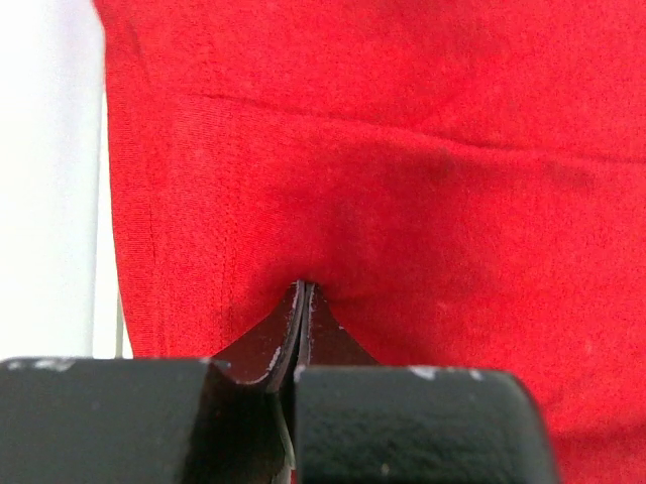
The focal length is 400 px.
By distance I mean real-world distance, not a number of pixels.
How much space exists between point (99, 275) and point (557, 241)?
188 millimetres

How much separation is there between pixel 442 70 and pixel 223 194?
0.295 ft

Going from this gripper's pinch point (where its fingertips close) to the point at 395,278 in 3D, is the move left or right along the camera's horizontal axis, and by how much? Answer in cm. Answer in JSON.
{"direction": "right", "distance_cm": 3.3}

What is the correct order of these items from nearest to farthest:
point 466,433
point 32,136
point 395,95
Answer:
point 466,433
point 395,95
point 32,136

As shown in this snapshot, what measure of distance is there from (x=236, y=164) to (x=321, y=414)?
0.398 ft

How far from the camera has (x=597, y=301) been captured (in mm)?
144

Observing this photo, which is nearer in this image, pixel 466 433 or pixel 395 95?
pixel 466 433

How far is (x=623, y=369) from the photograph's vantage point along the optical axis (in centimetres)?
14.3

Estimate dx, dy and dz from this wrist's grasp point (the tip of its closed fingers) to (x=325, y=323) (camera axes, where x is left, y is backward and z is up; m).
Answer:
(-0.007, 0.048, -0.002)

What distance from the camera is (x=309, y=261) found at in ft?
0.475

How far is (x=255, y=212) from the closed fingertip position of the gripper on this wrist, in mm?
35

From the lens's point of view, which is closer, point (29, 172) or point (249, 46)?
point (249, 46)

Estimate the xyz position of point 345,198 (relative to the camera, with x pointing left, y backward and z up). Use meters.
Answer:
(-0.009, -0.143, 0.017)

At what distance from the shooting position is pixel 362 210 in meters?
0.144

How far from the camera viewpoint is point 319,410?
3.1 centimetres

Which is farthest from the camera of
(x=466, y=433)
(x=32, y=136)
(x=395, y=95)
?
(x=32, y=136)

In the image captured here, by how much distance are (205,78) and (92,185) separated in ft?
0.241

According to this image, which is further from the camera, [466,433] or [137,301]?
[137,301]

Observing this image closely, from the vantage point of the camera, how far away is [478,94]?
139mm

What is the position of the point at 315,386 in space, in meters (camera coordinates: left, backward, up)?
(0.000, -0.032, -0.011)

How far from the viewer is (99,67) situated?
0.161m

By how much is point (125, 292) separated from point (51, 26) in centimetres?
11.0

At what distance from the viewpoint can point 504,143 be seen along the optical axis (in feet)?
0.461

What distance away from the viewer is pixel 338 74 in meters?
0.141

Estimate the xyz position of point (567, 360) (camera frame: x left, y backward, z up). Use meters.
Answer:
(-0.091, -0.145, -0.043)

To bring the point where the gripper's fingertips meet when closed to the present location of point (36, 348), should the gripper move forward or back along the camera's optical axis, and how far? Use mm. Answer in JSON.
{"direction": "forward", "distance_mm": 23}

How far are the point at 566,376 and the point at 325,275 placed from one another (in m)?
0.097
